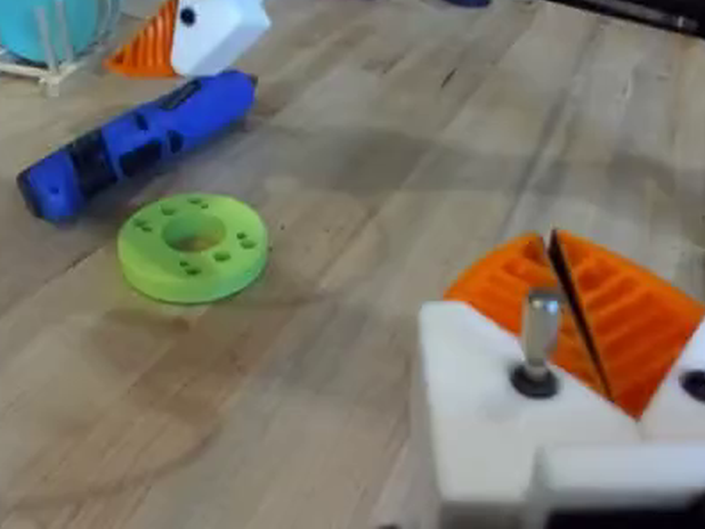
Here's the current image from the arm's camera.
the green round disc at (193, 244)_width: 8.7 cm.
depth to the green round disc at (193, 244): 41.2 cm.
